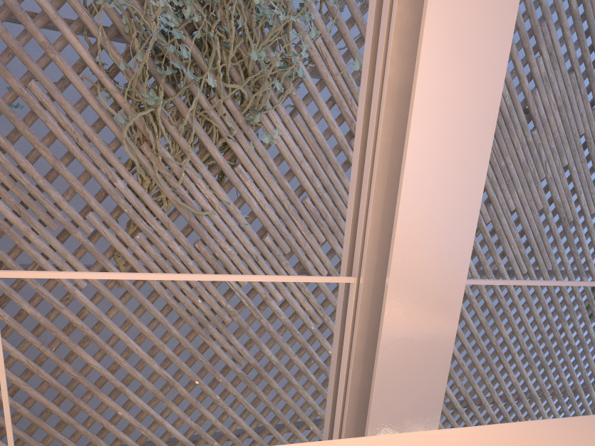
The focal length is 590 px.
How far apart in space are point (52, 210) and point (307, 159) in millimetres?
1051

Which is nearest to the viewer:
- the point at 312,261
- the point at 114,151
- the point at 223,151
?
the point at 114,151

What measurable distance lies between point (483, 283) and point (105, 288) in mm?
1560

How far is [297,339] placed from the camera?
2728 millimetres

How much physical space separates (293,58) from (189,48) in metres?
0.37

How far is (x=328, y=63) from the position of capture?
2.71m

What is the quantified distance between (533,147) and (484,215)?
41 cm

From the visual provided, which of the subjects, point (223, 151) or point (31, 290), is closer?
point (223, 151)

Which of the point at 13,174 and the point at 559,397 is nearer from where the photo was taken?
the point at 13,174

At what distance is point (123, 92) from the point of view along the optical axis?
2313mm

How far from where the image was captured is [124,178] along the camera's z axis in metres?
2.31

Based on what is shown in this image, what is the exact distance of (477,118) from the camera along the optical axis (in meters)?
0.99

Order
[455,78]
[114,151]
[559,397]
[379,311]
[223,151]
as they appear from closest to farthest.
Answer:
[455,78] < [379,311] < [114,151] < [223,151] < [559,397]

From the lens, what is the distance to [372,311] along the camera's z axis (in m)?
1.04

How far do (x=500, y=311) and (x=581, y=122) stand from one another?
188 centimetres

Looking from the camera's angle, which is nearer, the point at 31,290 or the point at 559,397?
the point at 31,290

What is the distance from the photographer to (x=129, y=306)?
373 cm

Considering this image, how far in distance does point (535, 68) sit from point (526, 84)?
81 mm

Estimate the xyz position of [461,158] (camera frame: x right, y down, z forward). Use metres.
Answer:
(0.24, -0.09, 0.98)

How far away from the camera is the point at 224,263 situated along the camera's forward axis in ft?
8.27

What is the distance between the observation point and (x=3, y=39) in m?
2.12

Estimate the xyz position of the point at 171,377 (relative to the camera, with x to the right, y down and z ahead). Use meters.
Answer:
(-0.53, 0.61, 2.42)

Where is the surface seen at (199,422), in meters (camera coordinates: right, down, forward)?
(-0.45, 0.86, 2.56)
